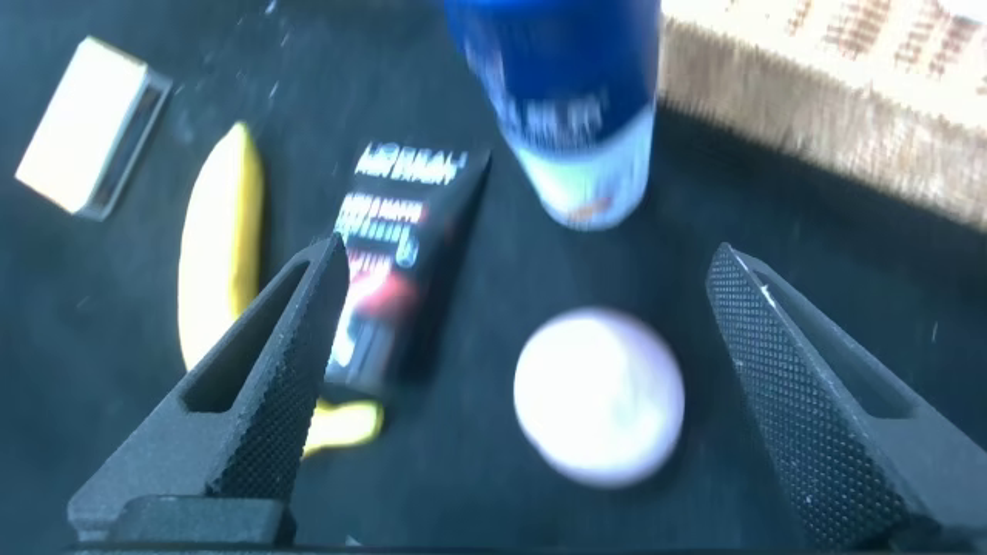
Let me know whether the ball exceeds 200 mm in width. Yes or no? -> no
